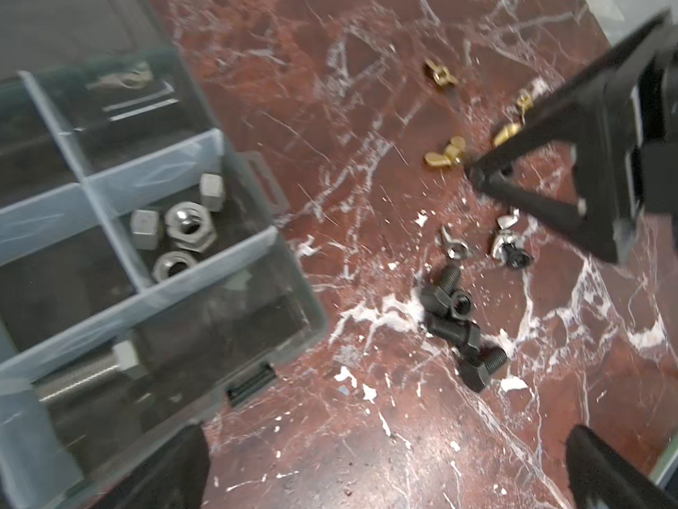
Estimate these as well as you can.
The segment joining the silver bolt at (88, 374) and the spot at (177, 195) has a length of 113 mm.
The segment joining the spot at (13, 383) and the spot at (2, 197) has a length of 110 mm.
The segment joining the spot at (302, 471) and the spot at (457, 252) has a length of 196 mm.
The segment joining the spot at (551, 33) and the spot at (488, 345) has a length of 381 mm.
